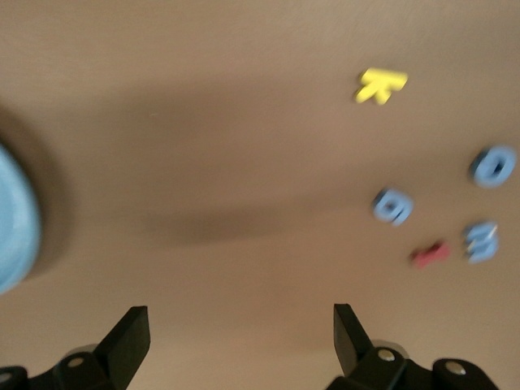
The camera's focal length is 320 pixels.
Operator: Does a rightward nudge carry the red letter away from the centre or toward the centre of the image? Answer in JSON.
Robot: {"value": "away from the centre"}
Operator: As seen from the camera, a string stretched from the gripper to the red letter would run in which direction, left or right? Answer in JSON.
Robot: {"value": "right"}
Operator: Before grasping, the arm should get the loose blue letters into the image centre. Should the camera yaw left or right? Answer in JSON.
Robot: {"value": "right"}
